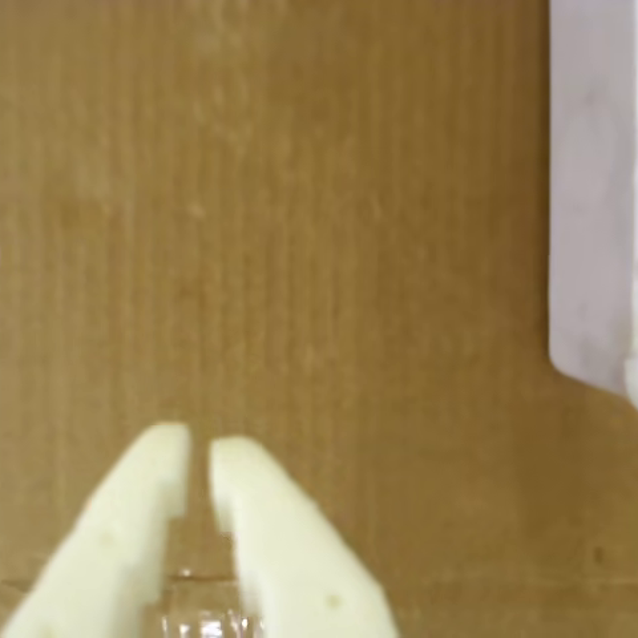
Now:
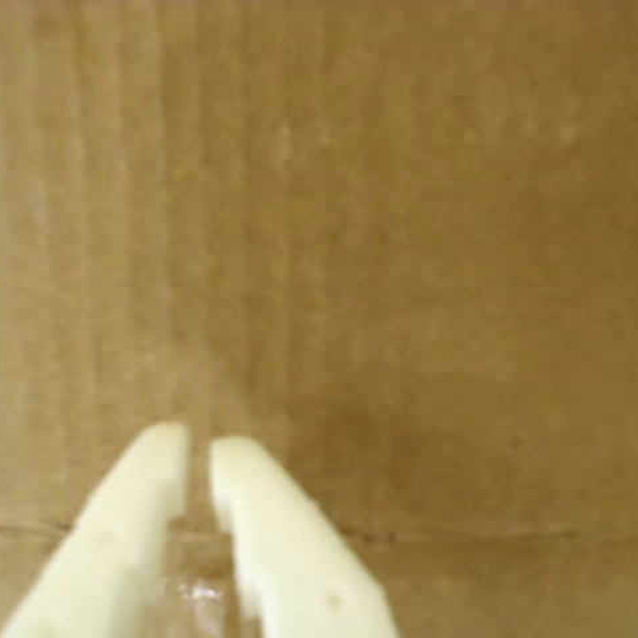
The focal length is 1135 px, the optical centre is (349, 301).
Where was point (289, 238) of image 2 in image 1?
[309, 403]
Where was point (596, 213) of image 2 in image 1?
[486, 389]
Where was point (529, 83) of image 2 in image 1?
[445, 317]
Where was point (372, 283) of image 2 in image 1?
[357, 429]
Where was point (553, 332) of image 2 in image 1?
[465, 458]
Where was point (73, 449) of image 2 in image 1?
[178, 528]
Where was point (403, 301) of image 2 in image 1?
[375, 439]
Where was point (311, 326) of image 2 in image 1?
[321, 454]
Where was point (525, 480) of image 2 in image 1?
[452, 547]
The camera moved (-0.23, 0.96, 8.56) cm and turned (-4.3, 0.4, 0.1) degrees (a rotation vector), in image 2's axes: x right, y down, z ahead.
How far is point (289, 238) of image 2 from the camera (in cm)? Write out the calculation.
Same point in image 1: (309, 403)
Lens distortion: small
With the camera's turn undone = (309, 403) rotated by (4.3, -0.4, -0.1) degrees = (301, 318)
Parallax in y = 318 - 238 = 80 px
Pixels from centre = 318 - 301 = 17 px
Depth = (focal length * move down - pixels from centre * move ahead) / parallax = (1135 * 0.96 - 17 * 8.56) / 80 = (1089.6 - 145.52) / 80 = 944.08 / 80 = 11.8 cm
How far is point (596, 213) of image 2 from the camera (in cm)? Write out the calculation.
Same point in image 1: (486, 389)
Lens distortion: small
With the camera's turn undone = (486, 389) rotated by (4.3, -0.4, -0.1) degrees = (478, 303)
Parallax in x = 478 - 596 = -118 px
Pixels from centre = 478 - 349 = 129 px
Depth = (focal length * move right - pixels from centre * move ahead) / parallax = (1135 * (-0.23) - 129 * 8.56) / (-118) = (-261.05 - 1104.24) / (-118) = -1365.29 / (-118) = 11.6 cm
